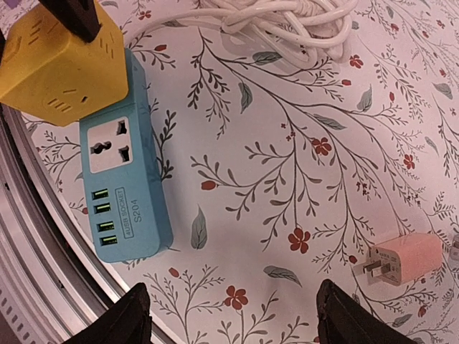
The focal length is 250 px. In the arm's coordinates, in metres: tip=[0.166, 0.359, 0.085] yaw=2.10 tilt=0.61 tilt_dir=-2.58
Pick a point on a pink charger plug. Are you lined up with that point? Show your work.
Pink charger plug: at (404, 258)
Going straight down, the gripper lands at: (235, 263)
Offset right in the image ≈ 0.111 m
Offset up in the image ≈ -0.001 m
Image right, in the arm's axes = (cos(yaw), sin(yaw)) = (cos(2.10), sin(2.10)) = (-0.505, 0.863)
Image up, in the arm's axes = (-sin(yaw), cos(yaw)) = (-0.863, -0.505)
Move = offset right · image right + offset up · image up = 0.111 · (-0.505, 0.863) + (-0.001) · (-0.863, -0.505) = (-0.055, 0.096) m
Target = tip + move = (0.166, 0.359) + (-0.055, 0.096) = (0.111, 0.455) m
Length of the move = √((-0.055)² + 0.096²) = 0.111 m
Lined up (within 0.02 m)? 0.111 ≥ 0.02, so no
